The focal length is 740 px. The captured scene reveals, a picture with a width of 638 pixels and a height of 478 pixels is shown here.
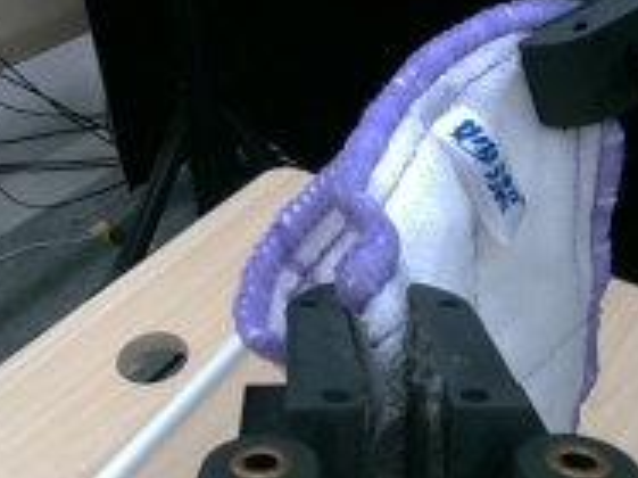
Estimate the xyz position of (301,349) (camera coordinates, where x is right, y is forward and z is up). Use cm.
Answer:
(-0.2, 8.4, -1.3)

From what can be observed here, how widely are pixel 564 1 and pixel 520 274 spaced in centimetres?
5.6

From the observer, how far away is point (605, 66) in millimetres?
146

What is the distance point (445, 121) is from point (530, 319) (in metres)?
0.05

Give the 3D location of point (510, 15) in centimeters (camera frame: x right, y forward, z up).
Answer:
(3.8, 15.2, 4.5)

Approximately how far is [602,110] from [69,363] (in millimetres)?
433

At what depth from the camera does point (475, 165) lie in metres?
0.13

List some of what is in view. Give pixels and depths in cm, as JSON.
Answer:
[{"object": "white rack", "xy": [121, 472], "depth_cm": 42.0}]

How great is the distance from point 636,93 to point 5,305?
5.051 feet

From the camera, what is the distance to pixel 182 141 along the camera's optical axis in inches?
59.69

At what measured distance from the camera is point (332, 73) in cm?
135.7

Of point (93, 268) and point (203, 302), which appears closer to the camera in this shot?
point (203, 302)

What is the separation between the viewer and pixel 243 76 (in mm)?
1492

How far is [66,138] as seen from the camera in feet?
6.69

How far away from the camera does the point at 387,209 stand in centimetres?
11.6

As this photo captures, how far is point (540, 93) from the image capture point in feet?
0.49

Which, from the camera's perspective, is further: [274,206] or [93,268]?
[93,268]

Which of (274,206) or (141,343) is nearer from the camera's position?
(141,343)
